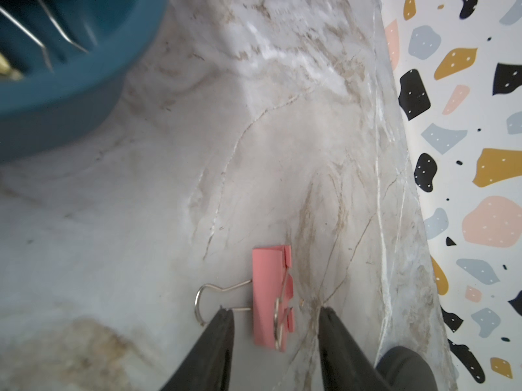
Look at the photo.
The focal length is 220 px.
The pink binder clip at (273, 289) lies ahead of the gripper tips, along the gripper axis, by 2.5 centimetres.
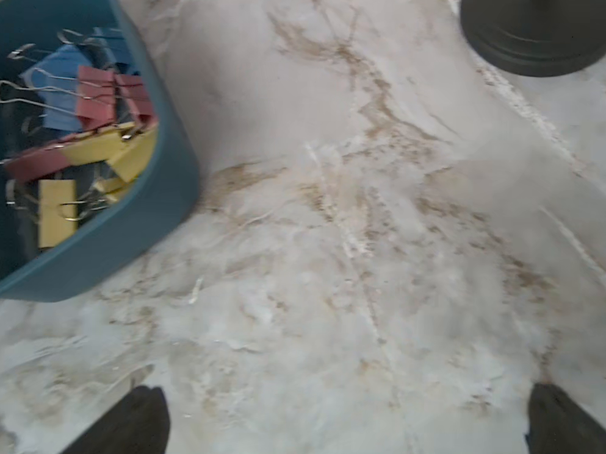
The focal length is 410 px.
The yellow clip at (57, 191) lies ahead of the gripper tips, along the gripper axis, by 20.7 centimetres.
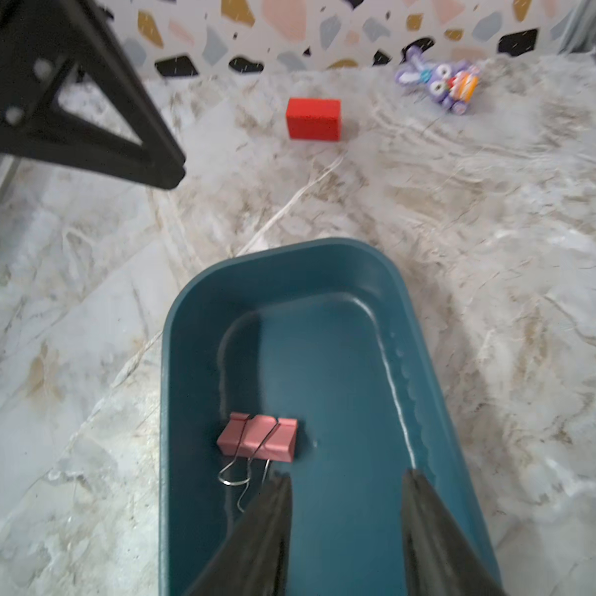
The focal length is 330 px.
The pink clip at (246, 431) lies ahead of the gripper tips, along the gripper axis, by 11.0 centimetres.
